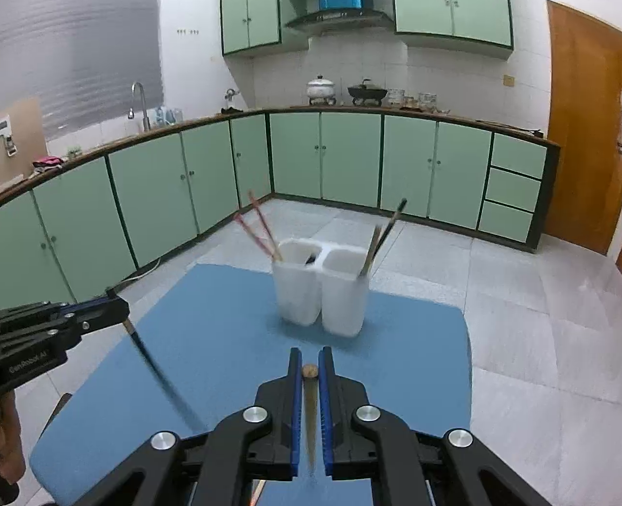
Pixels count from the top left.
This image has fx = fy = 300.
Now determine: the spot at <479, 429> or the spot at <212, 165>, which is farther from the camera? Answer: The spot at <212, 165>.
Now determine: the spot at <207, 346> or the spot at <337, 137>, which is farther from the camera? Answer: The spot at <337, 137>.
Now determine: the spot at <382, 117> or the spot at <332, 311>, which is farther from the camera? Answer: The spot at <382, 117>.
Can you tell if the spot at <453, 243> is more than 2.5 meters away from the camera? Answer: No.
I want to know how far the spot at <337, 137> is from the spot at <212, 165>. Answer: ~0.90 meters.
